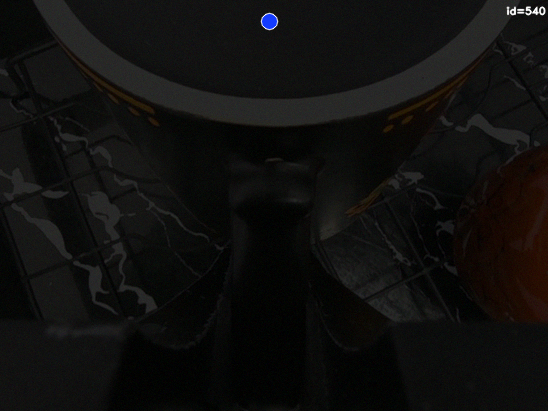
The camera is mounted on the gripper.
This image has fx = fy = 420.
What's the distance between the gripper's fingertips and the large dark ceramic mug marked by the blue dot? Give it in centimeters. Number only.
8.9
